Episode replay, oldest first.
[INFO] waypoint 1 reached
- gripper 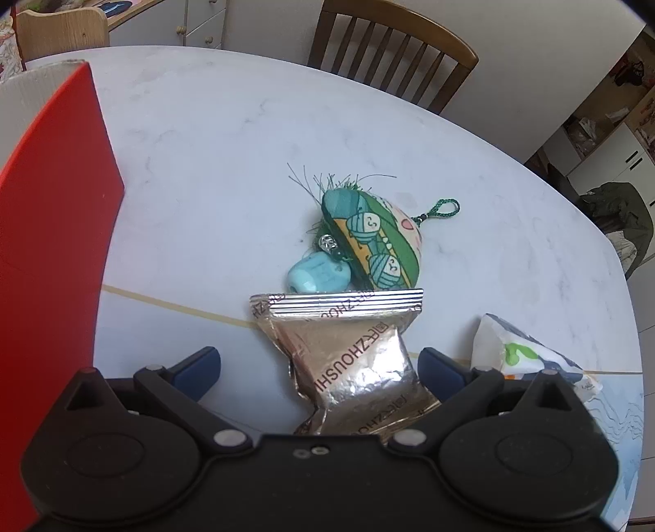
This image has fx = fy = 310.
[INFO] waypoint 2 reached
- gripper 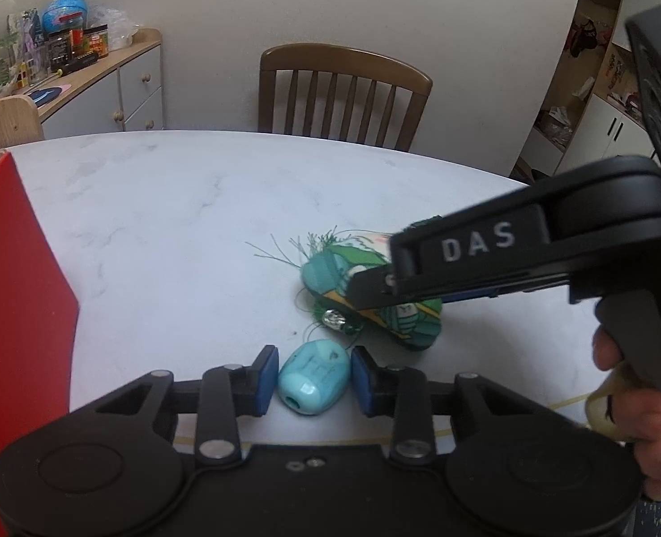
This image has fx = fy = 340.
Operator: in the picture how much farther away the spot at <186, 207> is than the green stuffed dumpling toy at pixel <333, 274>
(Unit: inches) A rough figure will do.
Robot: 3 inches
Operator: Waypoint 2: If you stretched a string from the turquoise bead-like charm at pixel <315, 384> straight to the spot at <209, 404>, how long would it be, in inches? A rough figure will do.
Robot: 3 inches
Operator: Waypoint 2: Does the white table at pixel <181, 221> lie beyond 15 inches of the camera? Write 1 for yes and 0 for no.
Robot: 0
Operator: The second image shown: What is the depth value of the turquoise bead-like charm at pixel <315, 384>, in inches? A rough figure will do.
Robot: 6 inches
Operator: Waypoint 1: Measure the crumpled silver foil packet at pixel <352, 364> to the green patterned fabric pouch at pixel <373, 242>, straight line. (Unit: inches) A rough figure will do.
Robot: 3 inches
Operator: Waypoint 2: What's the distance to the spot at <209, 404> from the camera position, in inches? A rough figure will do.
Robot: 3 inches
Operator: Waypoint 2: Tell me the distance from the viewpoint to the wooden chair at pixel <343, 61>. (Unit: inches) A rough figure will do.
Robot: 29 inches
